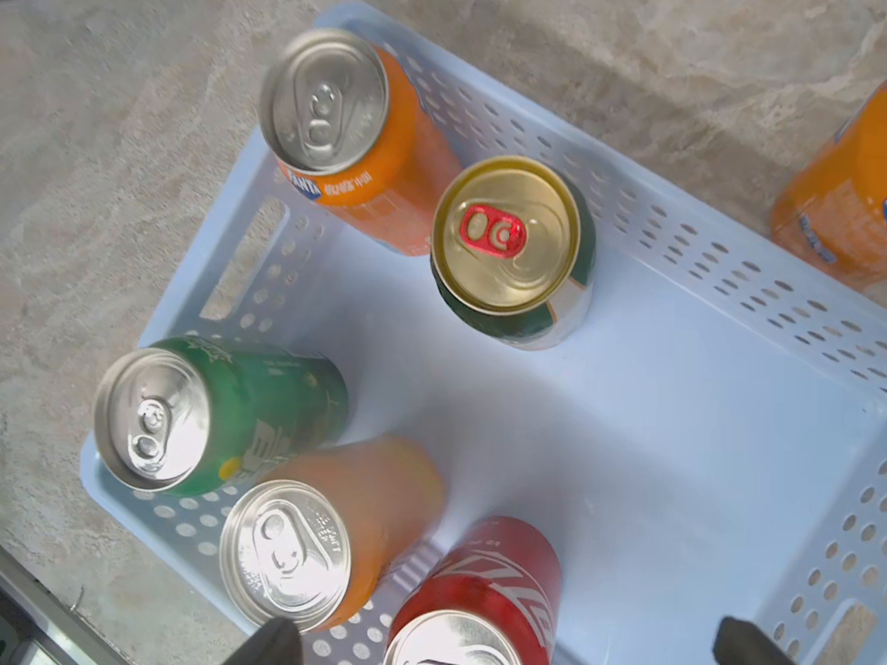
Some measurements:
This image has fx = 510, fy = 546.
**Question:** Which way to the red can at <470, 644> from the tool tip, left or right? Tell me briefly.
**Answer:** The red can at <470, 644>? left.

**Question:** vertical distance from gripper axis to the red can at <470, 644> (tool frame)? Roughly is fine. Tell me briefly.
**Answer:** 3 in down in the tool frame.

**Question:** Gripper needs to go left or right to reach the light-blue basket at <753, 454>? Tell me briefly.
**Answer:** I'm going with right.

